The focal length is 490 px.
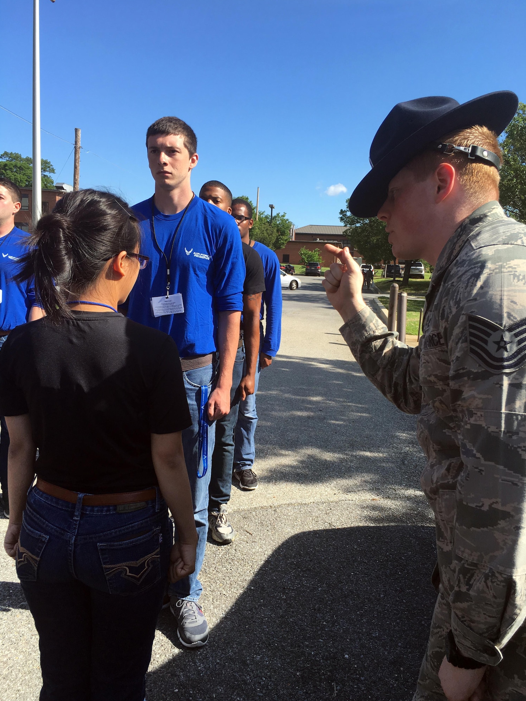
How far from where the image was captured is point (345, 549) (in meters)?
3.22

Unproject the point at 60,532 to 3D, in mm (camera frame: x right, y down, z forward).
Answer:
(-589, 531, 1423)

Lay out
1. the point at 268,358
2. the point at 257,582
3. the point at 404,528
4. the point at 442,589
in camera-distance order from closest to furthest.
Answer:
the point at 442,589
the point at 257,582
the point at 404,528
the point at 268,358

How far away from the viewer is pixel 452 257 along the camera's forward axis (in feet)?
4.26

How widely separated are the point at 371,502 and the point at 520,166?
2015cm

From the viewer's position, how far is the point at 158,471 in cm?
152

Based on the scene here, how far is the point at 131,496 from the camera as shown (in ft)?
4.88

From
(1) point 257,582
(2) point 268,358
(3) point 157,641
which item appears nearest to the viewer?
(3) point 157,641

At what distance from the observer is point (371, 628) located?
8.22ft

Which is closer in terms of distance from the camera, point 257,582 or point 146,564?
point 146,564

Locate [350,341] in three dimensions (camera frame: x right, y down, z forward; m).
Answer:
(0.32, -0.03, 1.79)

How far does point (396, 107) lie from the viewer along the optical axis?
1557mm

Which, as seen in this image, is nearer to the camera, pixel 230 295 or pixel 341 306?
pixel 341 306

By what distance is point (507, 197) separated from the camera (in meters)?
19.5

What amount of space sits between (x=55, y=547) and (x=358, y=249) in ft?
129

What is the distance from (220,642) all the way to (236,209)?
3.82 m

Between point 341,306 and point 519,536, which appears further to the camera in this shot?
point 341,306

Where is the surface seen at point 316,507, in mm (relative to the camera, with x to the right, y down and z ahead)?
(414, 1222, 3792)

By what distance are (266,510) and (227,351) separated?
1.69 m

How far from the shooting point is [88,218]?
58.8 inches

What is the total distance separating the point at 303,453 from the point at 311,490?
0.83 meters

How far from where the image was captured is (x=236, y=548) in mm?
3257

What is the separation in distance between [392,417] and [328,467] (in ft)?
6.34
